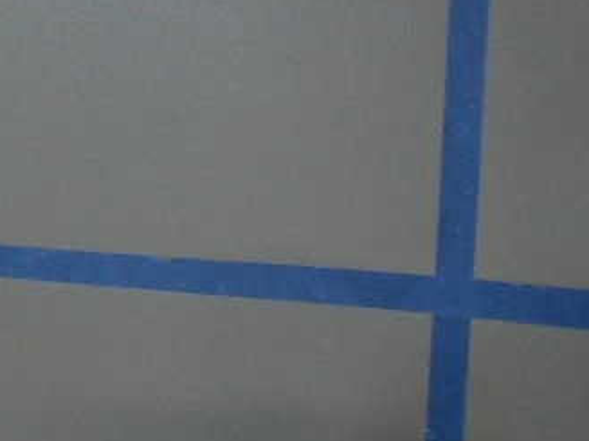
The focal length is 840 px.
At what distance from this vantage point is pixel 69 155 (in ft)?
0.831

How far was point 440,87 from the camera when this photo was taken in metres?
0.212

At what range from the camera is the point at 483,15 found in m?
0.207

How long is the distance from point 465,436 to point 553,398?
0.025 meters

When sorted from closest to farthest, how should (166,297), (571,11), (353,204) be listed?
1. (571,11)
2. (353,204)
3. (166,297)

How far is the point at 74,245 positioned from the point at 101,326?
25 millimetres

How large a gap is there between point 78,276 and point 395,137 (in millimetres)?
105

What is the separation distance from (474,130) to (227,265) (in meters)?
0.078

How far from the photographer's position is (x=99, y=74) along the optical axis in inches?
9.75

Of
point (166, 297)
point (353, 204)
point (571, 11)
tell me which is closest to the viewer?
point (571, 11)

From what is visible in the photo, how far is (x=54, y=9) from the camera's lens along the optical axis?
252 mm

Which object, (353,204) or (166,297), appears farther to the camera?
(166,297)

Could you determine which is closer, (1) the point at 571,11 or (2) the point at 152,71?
(1) the point at 571,11

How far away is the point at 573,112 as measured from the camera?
200 mm

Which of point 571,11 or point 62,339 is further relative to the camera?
point 62,339

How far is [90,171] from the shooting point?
251 millimetres

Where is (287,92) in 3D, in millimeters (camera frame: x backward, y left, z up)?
(-227, 2, 34)

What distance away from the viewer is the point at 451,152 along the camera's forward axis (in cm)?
21.2

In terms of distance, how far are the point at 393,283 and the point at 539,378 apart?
0.146 ft

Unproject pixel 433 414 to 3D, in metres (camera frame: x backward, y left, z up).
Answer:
(-0.217, -0.037, -0.051)

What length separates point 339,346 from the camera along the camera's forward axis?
22.6 centimetres

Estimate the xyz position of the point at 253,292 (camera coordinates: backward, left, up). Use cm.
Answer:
(-23.4, 1.1, -2.0)
